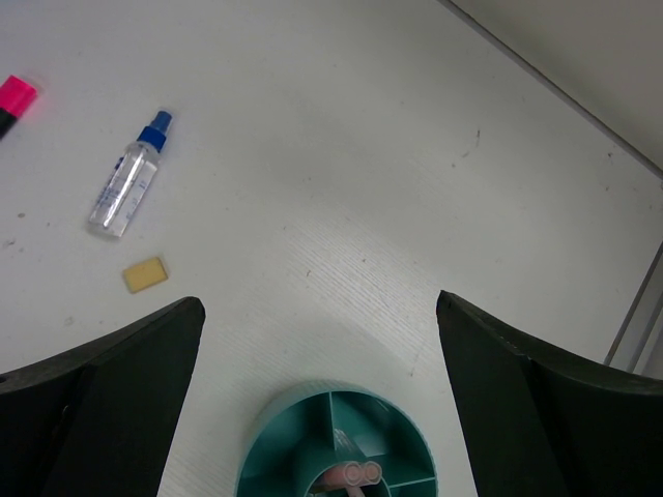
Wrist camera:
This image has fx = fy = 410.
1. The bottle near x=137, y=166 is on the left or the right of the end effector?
Left, as far as I can tell.
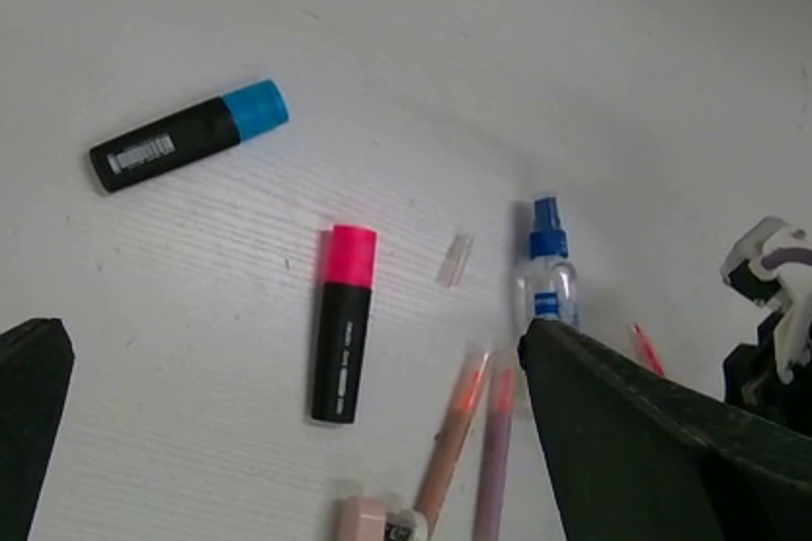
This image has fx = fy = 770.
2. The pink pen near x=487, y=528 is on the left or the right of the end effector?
Right, as far as I can tell.
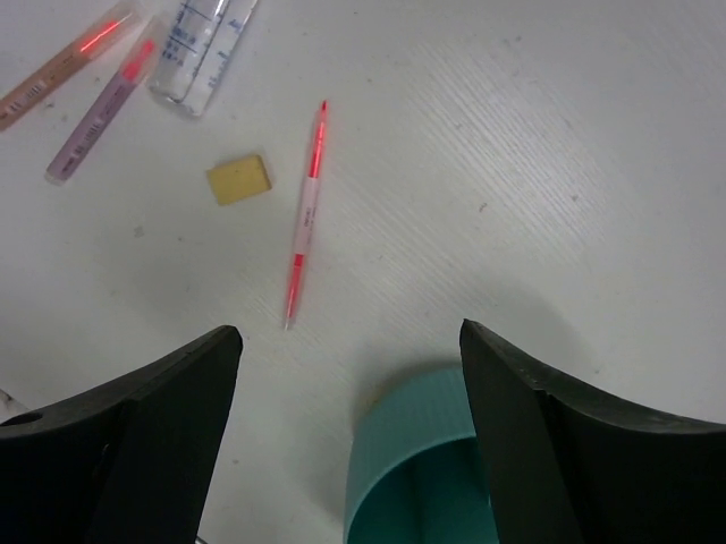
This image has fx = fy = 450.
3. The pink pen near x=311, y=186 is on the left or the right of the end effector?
Left, as far as I can tell.
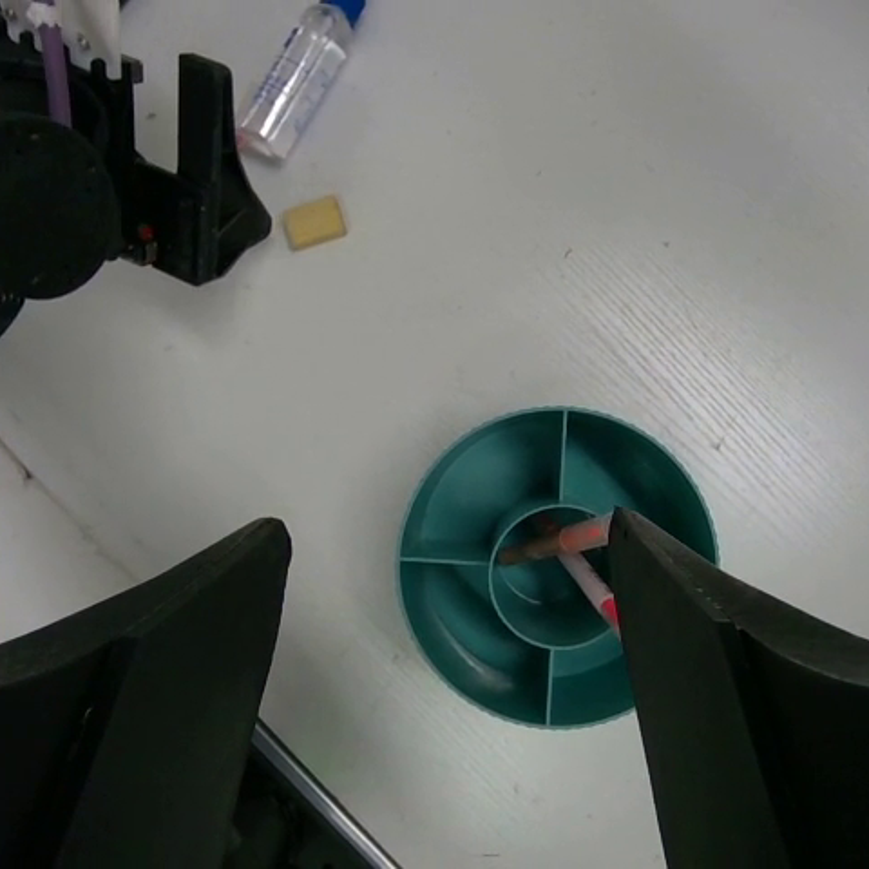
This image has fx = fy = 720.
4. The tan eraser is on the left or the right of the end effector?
Left, as far as I can tell.
